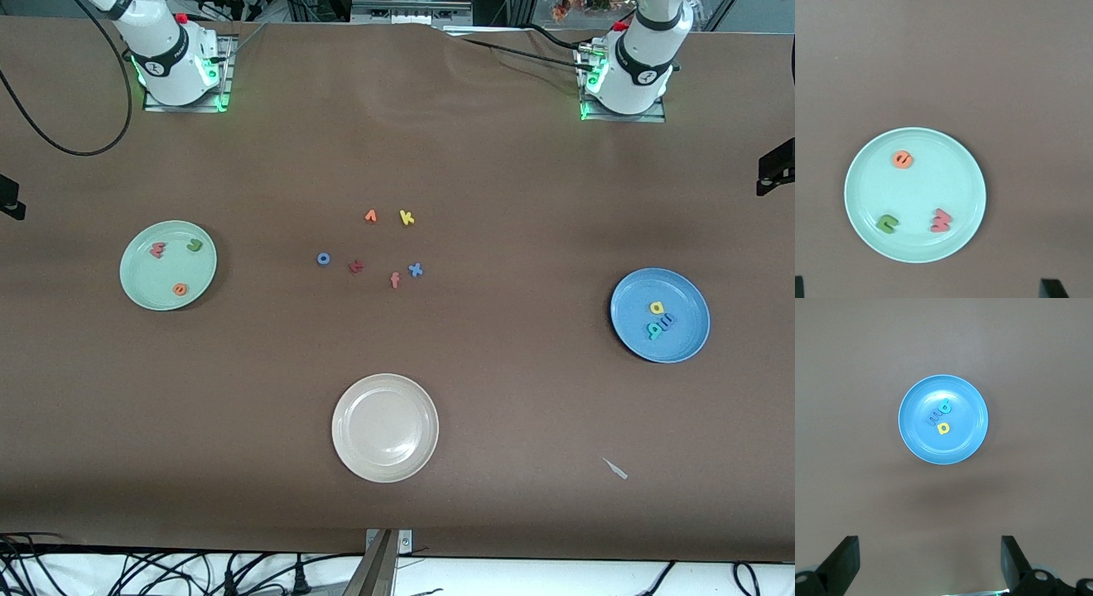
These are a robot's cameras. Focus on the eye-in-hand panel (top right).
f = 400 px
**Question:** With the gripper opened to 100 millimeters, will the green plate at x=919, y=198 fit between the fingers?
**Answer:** No.

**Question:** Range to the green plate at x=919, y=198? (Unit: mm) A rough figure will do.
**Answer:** 581 millimeters.

